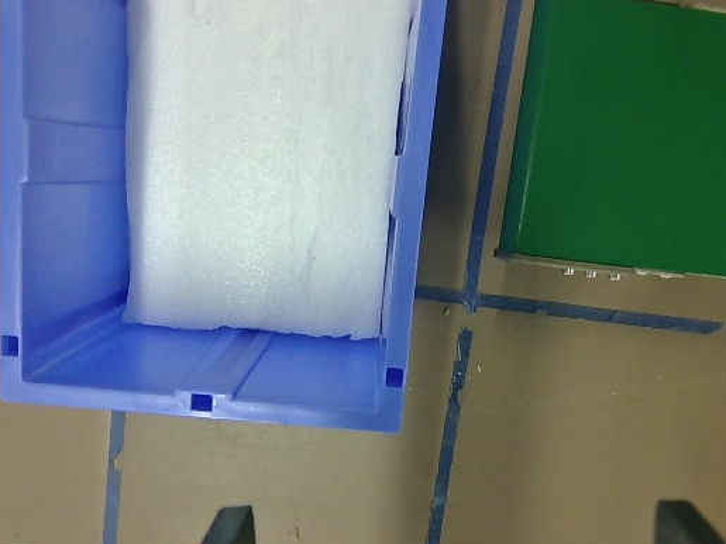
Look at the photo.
Question: Give the depth of the point at x=248, y=206 relative to the camera. Report lengths in inches. Roughly is fine.
Answer: roughly 16 inches

Question: What's the distance to the point at x=209, y=261 from the camera position? Report lengths in inches. Roughly is fine.
Answer: roughly 17 inches

Question: How far into the scene is the point at x=14, y=274, counting from the camera? Report lengths in inches. Roughly is fine.
Answer: roughly 13 inches

Question: The point at x=699, y=520 is how far from the point at x=248, y=206? Report lengths in inches. Roughly is fine.
Answer: roughly 13 inches

